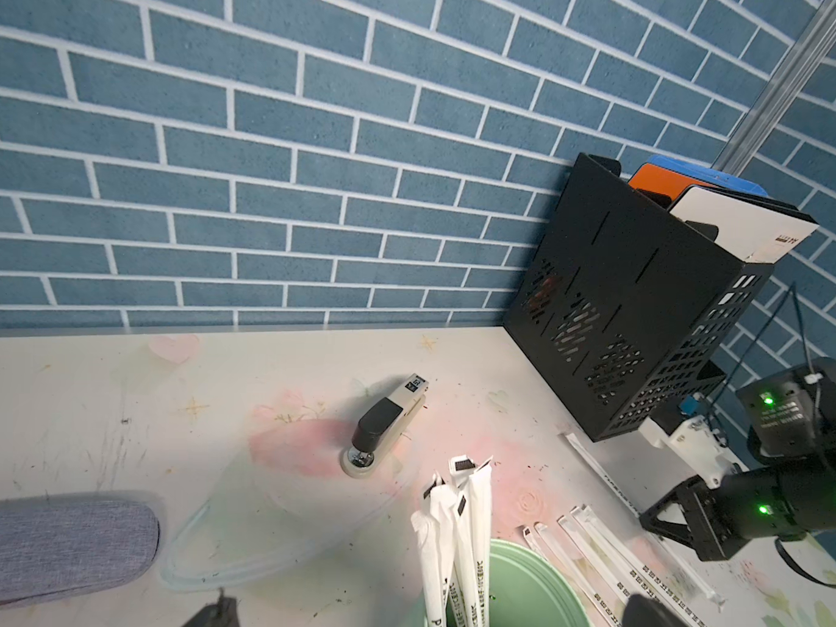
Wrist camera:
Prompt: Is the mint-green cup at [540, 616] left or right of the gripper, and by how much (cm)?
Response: Approximately 6.9 cm to the right.

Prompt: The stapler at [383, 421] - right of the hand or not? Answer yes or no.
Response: No.

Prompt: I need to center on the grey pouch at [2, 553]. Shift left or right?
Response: My answer: left.

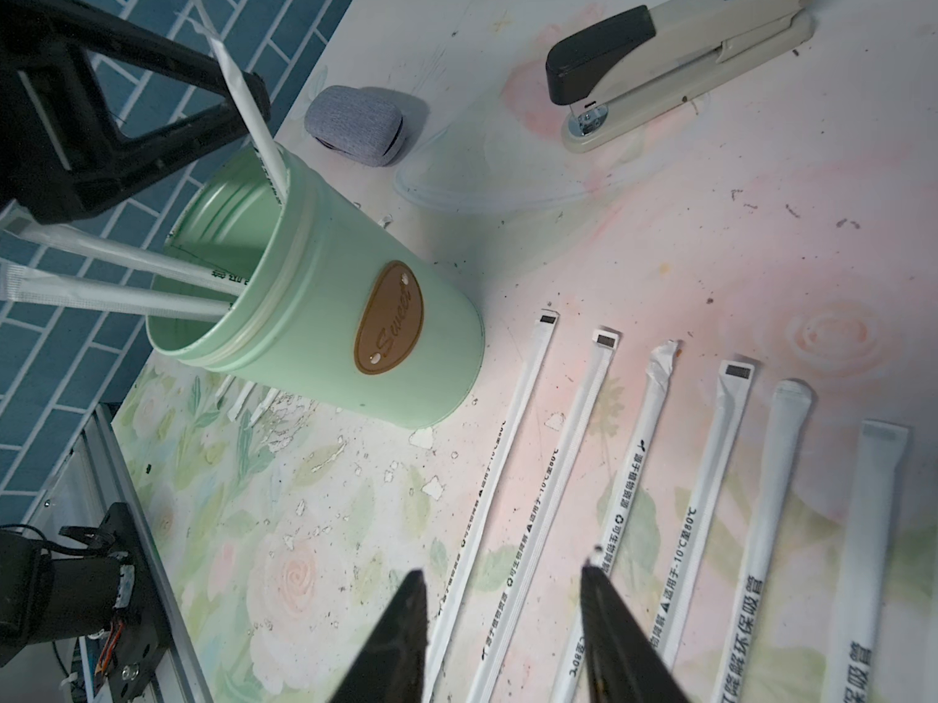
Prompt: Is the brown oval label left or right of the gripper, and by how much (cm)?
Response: Approximately 5.5 cm to the left.

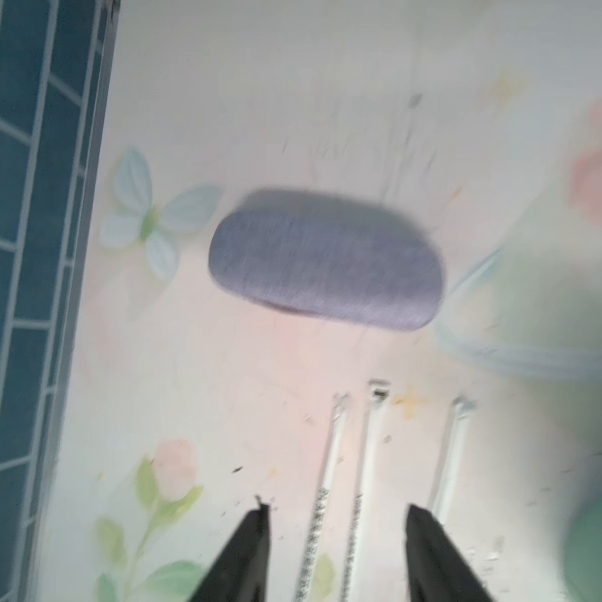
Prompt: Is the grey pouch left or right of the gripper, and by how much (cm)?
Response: Approximately 0.8 cm to the left.

